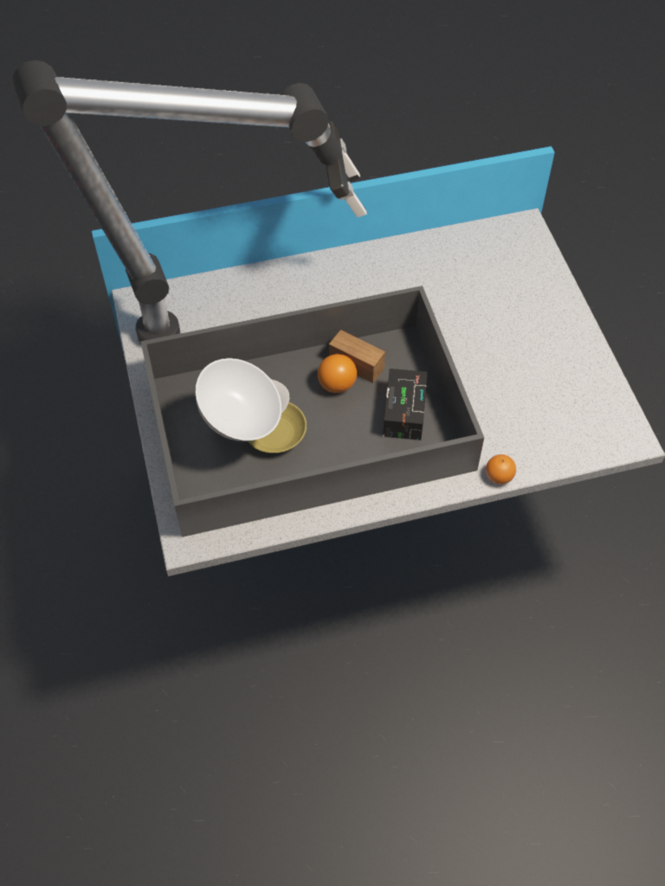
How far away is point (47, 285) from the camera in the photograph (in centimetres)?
335.9

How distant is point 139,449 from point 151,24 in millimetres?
1937

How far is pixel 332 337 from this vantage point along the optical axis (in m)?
2.32

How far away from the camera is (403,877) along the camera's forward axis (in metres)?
2.39

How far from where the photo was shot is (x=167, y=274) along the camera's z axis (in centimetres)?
242.8

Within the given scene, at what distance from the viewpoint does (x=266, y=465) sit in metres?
2.16

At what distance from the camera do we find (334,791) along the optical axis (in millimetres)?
2495

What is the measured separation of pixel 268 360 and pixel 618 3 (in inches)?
106.21

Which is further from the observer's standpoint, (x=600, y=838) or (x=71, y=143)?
(x=600, y=838)

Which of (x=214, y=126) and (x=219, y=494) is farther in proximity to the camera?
(x=214, y=126)

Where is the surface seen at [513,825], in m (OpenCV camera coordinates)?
(0.412, 0.873, 2.451)

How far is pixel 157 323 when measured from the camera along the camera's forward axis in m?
2.28

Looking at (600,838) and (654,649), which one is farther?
(654,649)

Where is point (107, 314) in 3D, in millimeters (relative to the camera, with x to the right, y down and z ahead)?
(-688, -394, 3293)

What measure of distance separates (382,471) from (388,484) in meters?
0.06

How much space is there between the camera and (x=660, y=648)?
2.69 meters

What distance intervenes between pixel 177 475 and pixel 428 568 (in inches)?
35.77
